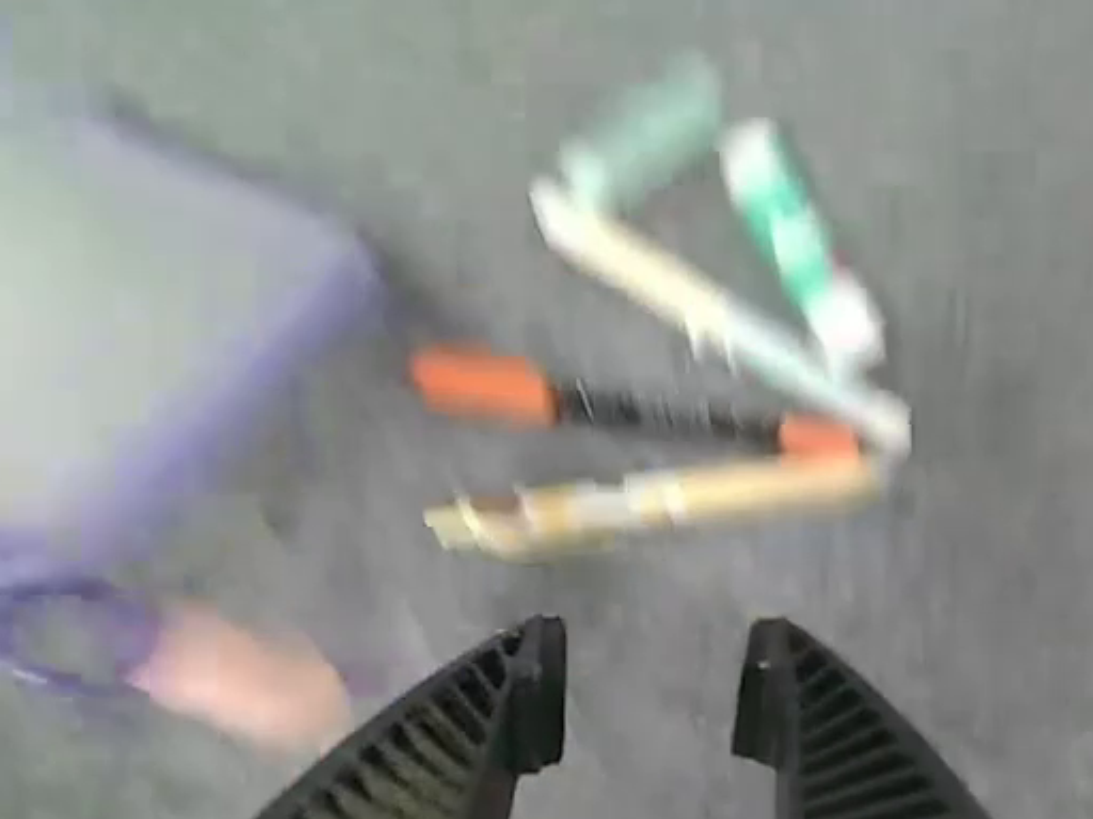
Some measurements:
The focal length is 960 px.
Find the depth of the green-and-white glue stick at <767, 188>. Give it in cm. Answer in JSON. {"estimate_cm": 33.8}
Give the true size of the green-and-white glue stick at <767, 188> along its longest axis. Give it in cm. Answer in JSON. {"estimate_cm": 10.2}
